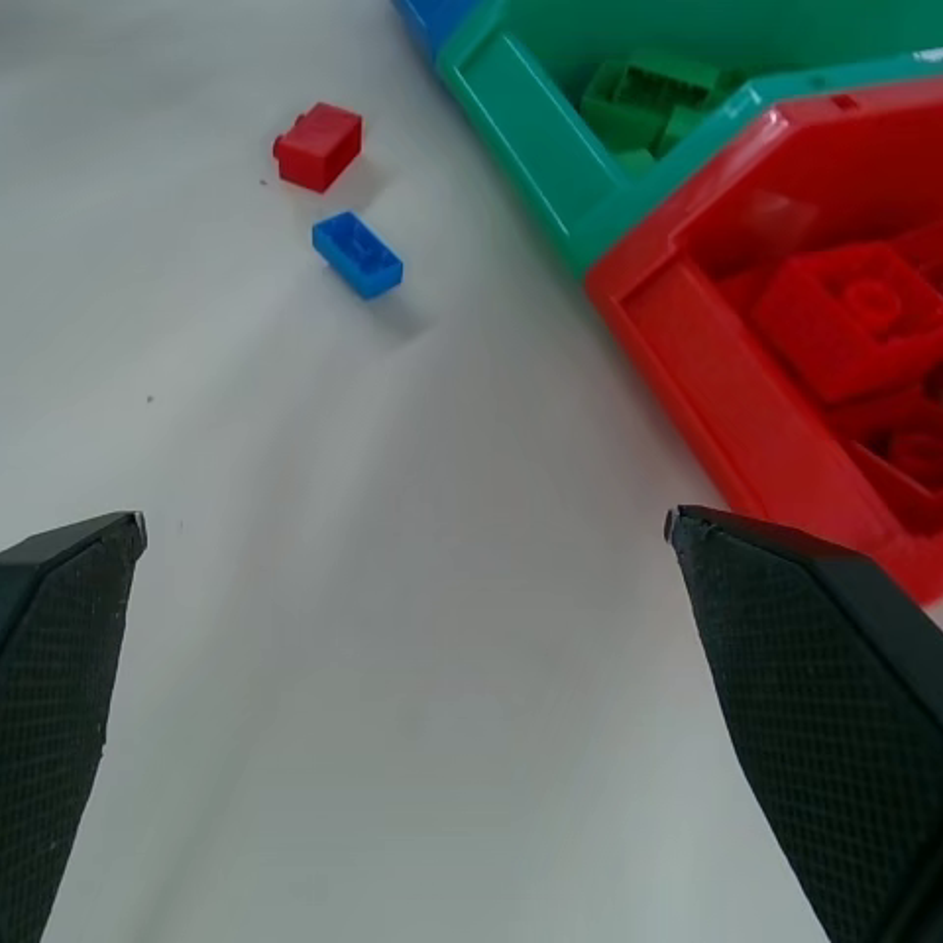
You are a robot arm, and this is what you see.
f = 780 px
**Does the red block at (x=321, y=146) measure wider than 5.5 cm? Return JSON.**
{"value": false}

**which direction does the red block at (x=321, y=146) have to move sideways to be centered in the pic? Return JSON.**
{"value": "right"}

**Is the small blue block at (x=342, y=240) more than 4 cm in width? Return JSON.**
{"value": false}

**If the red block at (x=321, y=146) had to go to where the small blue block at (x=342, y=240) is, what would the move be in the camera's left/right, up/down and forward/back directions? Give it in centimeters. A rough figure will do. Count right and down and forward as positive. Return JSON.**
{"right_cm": 1, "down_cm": 4, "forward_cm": -2}

